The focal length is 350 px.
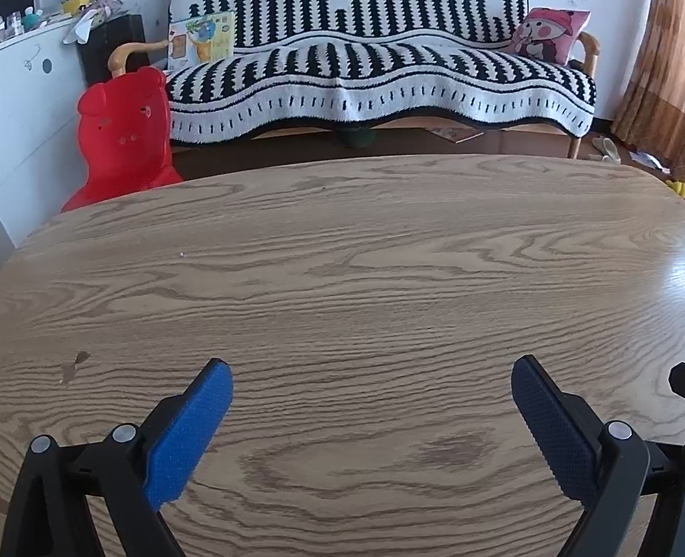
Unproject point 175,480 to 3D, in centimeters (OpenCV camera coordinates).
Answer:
(-4.3, 5.1, 6.9)

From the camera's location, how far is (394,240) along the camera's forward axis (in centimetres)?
32.5

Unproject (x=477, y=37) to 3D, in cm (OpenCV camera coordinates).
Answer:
(55.3, -101.4, 111.0)

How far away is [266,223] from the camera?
35.5 cm

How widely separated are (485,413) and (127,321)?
304 millimetres

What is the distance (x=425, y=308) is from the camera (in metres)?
0.268

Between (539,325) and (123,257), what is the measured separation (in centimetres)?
42.1

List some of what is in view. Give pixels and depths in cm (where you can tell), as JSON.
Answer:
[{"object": "wooden oval table", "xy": [368, 258], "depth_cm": 31.1}, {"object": "black-and-white striped sofa", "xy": [379, 84], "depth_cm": 83.5}, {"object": "white cabinet", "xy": [3, 118]}]

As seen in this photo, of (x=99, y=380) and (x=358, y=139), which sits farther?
(x=358, y=139)

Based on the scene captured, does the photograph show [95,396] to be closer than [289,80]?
Yes

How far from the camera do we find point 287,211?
0.369 m

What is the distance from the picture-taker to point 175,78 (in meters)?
0.840

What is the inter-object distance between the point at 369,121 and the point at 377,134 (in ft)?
1.901

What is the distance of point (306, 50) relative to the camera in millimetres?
923

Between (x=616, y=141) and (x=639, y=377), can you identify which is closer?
(x=639, y=377)

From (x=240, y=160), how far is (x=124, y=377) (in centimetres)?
100.9

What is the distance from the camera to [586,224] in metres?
0.332

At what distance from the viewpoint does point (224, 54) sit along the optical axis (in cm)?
110.2
